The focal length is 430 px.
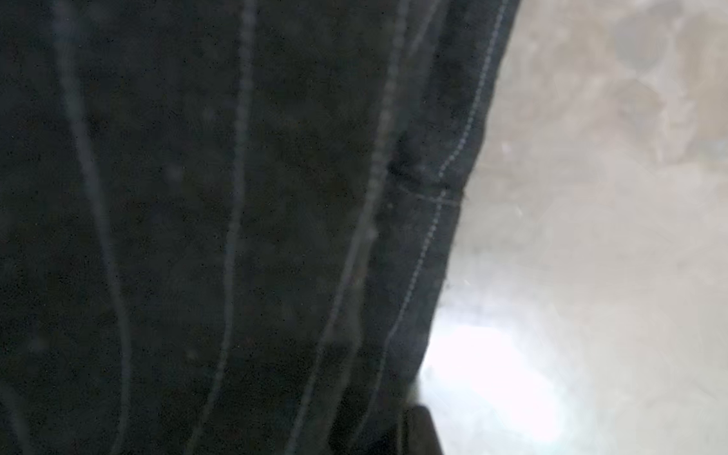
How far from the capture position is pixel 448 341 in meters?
0.095

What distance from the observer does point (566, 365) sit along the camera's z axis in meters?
0.103

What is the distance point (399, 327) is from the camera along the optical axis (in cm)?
8.3

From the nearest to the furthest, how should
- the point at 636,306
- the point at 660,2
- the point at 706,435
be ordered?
the point at 660,2 < the point at 636,306 < the point at 706,435

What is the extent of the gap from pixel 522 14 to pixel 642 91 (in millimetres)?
31

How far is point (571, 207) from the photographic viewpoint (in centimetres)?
8.7

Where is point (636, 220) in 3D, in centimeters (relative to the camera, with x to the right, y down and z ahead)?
(6.1, -0.1, 9.0)

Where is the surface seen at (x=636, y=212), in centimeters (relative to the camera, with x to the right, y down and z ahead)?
(6.0, -0.3, 9.0)

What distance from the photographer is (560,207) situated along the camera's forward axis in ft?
0.284

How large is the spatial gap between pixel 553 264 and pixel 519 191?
0.019 meters

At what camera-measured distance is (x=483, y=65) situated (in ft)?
0.227

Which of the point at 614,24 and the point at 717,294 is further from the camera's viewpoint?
the point at 717,294

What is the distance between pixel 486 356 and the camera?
9.8cm

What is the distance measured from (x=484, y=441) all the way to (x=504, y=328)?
1.18 inches

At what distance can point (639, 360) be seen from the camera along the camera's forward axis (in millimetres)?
106

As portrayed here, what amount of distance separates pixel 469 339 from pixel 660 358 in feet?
0.179

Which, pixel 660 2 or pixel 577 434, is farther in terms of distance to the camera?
pixel 577 434

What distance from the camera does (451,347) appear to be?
0.096 metres

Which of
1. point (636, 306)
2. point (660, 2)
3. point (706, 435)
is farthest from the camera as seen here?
point (706, 435)

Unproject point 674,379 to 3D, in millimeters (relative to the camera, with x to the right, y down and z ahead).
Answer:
(82, 38, 110)
